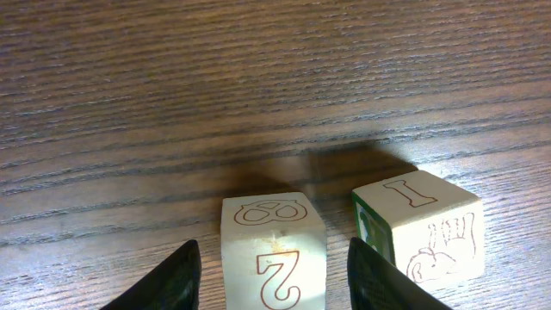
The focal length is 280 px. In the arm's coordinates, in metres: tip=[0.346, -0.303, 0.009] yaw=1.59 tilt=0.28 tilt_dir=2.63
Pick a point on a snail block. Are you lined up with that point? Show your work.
Snail block: at (419, 215)
Going straight down, the gripper lands at: (274, 254)
Error right in the image ~ 0.043 m
Error up in the image ~ 0.017 m
Image right, in the arm's axes = (cos(yaw), sin(yaw)) = (cos(1.59), sin(1.59)) = (-0.019, 1.000)
Image up, in the arm's axes = (-sin(yaw), cos(yaw)) = (-1.000, -0.019)
Move = error right * image right + error up * image up = 0.043 * (-0.019, 1.000) + 0.017 * (-1.000, -0.019) = (-0.018, 0.043) m
Goal = tip + move = (0.346, -0.303) + (-0.018, 0.043) = (0.328, -0.260) m
Length of the move = sqrt((-0.018)**2 + 0.043**2) = 0.047 m
Lined up (within 0.02 m)? 0.047 >= 0.02, so no
